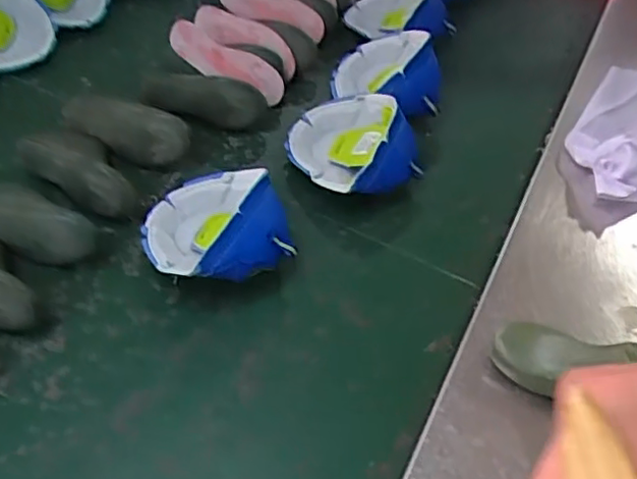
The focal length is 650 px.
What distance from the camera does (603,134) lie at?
0.735 m

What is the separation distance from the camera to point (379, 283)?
0.619m

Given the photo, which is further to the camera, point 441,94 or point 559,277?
point 441,94

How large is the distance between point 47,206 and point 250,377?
23.7 cm

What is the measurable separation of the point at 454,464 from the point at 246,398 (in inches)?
6.81

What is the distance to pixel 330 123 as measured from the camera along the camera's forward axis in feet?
2.368

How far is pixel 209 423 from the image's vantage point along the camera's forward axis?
52.0cm

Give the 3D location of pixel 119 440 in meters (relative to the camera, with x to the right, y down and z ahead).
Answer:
(-0.152, 0.154, 0.500)

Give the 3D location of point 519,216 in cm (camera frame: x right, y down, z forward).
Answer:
(20.3, -2.3, 65.9)

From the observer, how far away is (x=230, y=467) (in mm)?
500

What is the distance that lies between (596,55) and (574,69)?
0.157ft

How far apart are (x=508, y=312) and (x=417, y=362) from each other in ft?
0.305

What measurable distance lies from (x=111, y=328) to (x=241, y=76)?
338mm

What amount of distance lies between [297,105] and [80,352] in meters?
0.383

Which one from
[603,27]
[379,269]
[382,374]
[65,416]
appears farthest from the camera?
[603,27]

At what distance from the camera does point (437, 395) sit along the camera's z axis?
541 millimetres

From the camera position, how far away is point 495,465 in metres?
0.489

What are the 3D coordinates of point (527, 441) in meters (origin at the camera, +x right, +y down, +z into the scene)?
(0.162, 0.156, 0.504)

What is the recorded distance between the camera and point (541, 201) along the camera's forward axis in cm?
67.9

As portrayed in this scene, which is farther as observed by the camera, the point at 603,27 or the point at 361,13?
the point at 603,27

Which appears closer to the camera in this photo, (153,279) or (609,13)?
(153,279)

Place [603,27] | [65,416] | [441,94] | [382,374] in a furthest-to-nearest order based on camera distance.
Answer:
[603,27] → [441,94] → [382,374] → [65,416]

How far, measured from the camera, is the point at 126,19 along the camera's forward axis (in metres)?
0.840
